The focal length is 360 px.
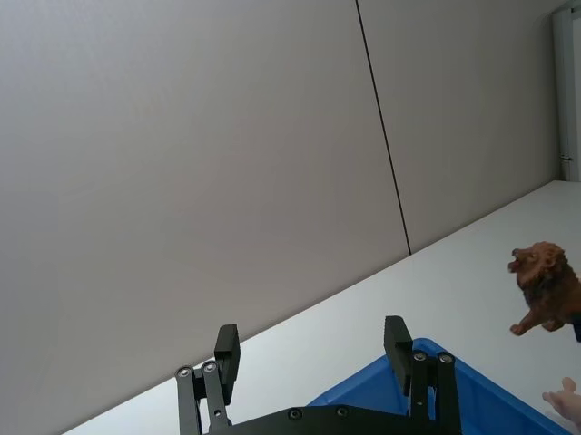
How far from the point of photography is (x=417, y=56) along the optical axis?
0.60 meters

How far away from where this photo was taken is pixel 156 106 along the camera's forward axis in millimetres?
465

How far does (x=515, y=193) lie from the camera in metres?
0.76

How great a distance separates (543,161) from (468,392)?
25.57 inches

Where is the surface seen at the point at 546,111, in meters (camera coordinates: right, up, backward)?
(0.529, 0.210, -0.738)

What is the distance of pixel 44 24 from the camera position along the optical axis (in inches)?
15.97

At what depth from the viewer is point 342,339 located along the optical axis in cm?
51.3

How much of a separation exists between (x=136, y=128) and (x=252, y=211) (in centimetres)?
19.5

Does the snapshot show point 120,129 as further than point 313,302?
No

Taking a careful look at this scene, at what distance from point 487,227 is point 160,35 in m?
0.66

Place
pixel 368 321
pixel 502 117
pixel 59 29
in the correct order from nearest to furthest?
pixel 59 29 → pixel 368 321 → pixel 502 117

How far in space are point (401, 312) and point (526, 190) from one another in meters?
0.46

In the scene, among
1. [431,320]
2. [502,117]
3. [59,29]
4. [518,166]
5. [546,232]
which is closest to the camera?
[59,29]

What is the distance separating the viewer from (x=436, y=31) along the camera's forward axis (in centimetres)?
60.7

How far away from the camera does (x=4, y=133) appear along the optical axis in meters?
0.41

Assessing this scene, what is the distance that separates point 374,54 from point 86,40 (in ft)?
1.35

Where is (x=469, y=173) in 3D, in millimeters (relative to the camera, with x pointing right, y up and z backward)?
(348, 76, -697)

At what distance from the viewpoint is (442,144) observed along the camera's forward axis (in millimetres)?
658

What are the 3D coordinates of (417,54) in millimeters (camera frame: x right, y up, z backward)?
(212, 267, -602)

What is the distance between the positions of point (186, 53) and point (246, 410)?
1.521 ft

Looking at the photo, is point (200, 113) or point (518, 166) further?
point (518, 166)

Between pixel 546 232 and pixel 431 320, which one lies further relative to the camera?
pixel 546 232

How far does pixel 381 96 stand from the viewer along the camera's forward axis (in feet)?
1.95
